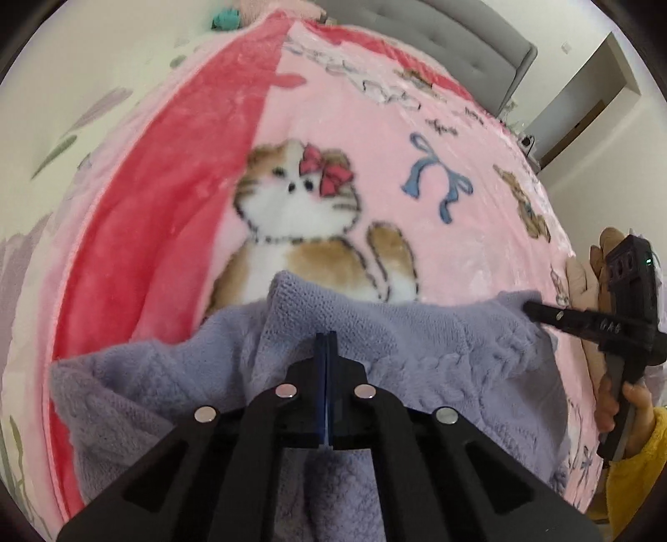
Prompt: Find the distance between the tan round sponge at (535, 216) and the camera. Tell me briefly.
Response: I can't spot any tan round sponge.

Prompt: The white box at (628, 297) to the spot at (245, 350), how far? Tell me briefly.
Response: No white box in view, so I can't say.

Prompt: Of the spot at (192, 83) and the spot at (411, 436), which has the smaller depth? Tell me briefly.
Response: It's the spot at (411, 436).

